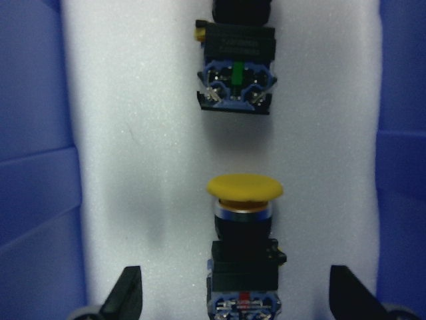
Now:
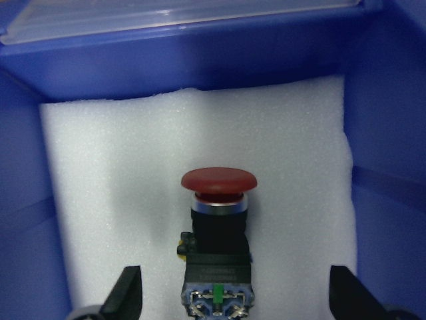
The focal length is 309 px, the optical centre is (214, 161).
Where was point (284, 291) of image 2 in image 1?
[303, 111]
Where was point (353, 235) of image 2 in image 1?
[380, 50]
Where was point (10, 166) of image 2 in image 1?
out of view
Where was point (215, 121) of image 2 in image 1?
out of view
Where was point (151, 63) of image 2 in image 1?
out of view
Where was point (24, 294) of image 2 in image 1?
[18, 49]
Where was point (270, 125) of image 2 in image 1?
out of view
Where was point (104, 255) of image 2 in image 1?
[107, 60]
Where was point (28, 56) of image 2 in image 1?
out of view
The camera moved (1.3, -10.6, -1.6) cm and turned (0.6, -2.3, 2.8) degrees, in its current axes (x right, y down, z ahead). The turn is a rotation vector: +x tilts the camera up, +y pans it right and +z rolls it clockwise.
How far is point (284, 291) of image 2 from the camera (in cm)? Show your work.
In image 1: (303, 111)
Lens distortion: small
With the camera's turn undone = (303, 111) rotated by (-0.6, 2.3, -2.8) degrees = (314, 109)
Parallax in y = 109 - 291 = -182 px
Pixels from centre = 109 - 161 = -52 px
Depth = (focal length * move down - pixels from centre * move ahead) / parallax = (309 * (-10.6) - (-52) * (-1.6)) / (-182) = (-3275.4 - 83.2) / (-182) = -3358.6 / (-182) = 18.5 cm
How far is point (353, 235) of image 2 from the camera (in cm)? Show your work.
In image 1: (380, 50)
Lens distortion: small
With the camera's turn undone = (380, 50) rotated by (-0.6, 2.3, -2.8) degrees = (390, 43)
Parallax in y = 43 - 235 = -192 px
Pixels from centre = 43 - 161 = -118 px
Depth = (focal length * move down - pixels from centre * move ahead) / parallax = (309 * (-10.6) - (-118) * (-1.6)) / (-192) = (-3275.4 - 188.8) / (-192) = -3464.2 / (-192) = 18.0 cm
